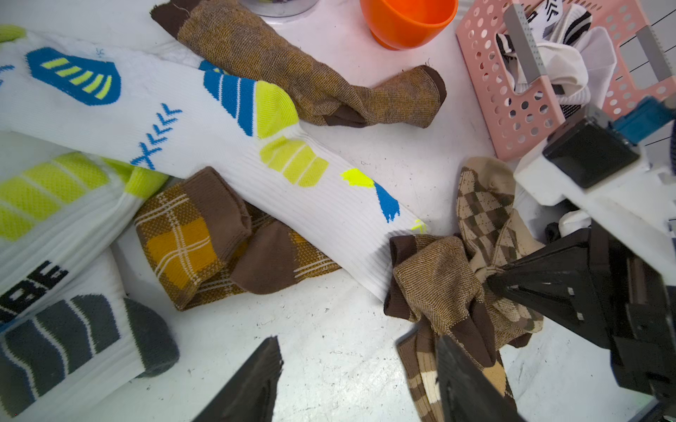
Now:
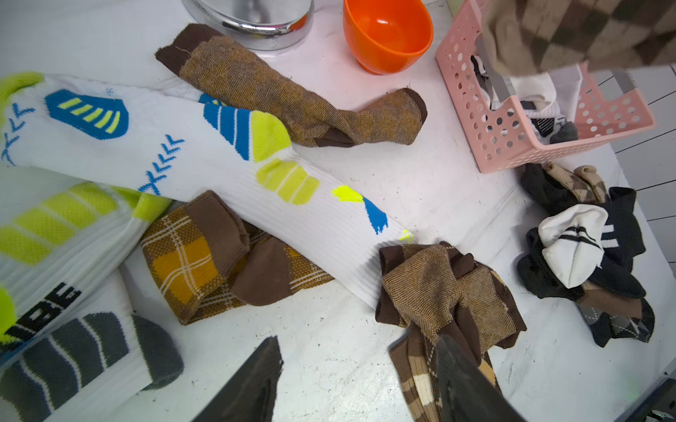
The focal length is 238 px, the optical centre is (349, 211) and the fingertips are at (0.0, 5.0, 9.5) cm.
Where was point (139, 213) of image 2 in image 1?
[131, 189]
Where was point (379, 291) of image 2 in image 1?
[388, 283]
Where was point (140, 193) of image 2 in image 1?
[133, 167]
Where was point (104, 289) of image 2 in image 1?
[94, 269]
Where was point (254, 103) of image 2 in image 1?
[259, 73]
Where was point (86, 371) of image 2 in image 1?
[73, 356]
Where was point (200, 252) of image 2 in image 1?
[198, 234]
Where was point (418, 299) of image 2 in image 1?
[431, 292]
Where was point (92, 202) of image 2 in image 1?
[80, 174]
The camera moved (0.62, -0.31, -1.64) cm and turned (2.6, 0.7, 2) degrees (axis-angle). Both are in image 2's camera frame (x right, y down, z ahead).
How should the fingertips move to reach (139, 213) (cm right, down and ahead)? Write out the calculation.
Same point in image 1: (131, 189)
Lens distortion: small
Corrected for the turn = (131, 189) rotated by (-2.6, -0.7, -2) degrees = (126, 207)
Shift in x = 126 - 139 = -13 px
Pixels from centre = 126 - 349 = -223 px
Depth = (focal length · move right - pixels from centre · move ahead) / shift = (238 · 0.62 - (-223) · (-1.64)) / (-13) = (147.56 - 365.72) / (-13) = -218.16 / (-13) = 16.8 cm
Right of the camera = (x - centre x) · depth / focal length = (139 - 349) · 16.8 / 238 = -14.8 cm
Down from the camera = (y - centre y) · depth / focal length = (213 - 211) · 16.8 / 238 = 0.1 cm
Offset = (right, down, depth) - fingertips = (-14.8, 0.1, 16.8) - (0.0, 5.0, 9.5) = (-14.8, -4.9, 7.3) cm
Is that point where the fingertips would close? no
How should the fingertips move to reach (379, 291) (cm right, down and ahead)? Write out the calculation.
Same point in image 1: (388, 283)
Lens distortion: small
Corrected for the turn = (388, 283) rotated by (-2.6, -0.7, -2) degrees = (388, 293)
Shift in x = 388 - 379 = 9 px, too small to triangulate
Estimated depth ≈ 22.7 cm
Right of the camera ≈ 2.9 cm
Down from the camera ≈ 7.2 cm
Offset = (right, down, depth) - fingertips = (2.9, 7.2, 22.7) - (0.0, 5.0, 9.5) = (2.9, 2.2, 13.2) cm
Is that point where the fingertips would close? no
